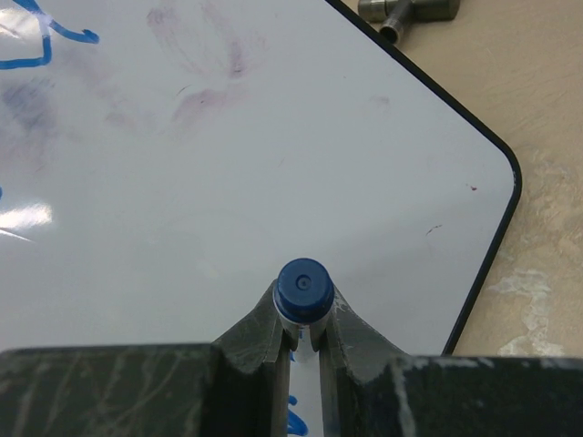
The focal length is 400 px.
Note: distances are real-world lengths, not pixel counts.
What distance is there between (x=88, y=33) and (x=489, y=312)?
0.24 meters

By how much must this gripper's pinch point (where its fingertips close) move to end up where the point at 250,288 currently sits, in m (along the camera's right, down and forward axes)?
(-0.024, 0.003, 0.032)

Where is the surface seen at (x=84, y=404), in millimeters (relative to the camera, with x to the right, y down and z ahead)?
(-17, 15, 32)

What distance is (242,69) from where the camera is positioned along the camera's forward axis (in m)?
0.19

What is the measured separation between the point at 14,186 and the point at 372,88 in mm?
166

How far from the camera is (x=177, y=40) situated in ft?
0.59

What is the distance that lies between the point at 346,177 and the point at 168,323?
0.352 ft

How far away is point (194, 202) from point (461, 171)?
146 mm

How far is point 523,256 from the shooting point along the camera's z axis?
0.737 ft

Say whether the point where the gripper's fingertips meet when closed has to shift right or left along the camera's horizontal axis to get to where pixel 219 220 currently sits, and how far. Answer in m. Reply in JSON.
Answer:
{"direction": "left", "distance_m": 0.038}

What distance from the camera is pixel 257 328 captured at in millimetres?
95

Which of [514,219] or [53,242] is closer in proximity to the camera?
[53,242]

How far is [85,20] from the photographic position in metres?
0.17

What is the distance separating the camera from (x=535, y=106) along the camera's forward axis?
0.865 ft

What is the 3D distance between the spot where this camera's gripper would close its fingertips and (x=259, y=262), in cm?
4.1

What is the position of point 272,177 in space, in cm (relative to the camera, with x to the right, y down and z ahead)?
(-0.9, -1.9, 18.8)

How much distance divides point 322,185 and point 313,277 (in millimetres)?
102

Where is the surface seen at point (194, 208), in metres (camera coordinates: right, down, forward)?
(-0.042, -0.004, 0.176)

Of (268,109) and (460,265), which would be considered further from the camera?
(460,265)

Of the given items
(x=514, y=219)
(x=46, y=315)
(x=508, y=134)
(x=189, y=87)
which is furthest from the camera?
(x=508, y=134)

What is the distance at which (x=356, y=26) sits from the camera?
20.2cm

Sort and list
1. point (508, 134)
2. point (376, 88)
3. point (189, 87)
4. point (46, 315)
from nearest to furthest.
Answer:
point (46, 315)
point (189, 87)
point (376, 88)
point (508, 134)

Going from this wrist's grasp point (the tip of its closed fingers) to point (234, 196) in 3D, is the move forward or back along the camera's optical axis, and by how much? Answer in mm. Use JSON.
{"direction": "forward", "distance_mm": 34}

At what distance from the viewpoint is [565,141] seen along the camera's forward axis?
24.3 cm

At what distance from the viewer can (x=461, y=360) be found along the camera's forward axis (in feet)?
0.11

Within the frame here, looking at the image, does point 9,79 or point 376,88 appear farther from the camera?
point 376,88

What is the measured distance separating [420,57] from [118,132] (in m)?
0.27
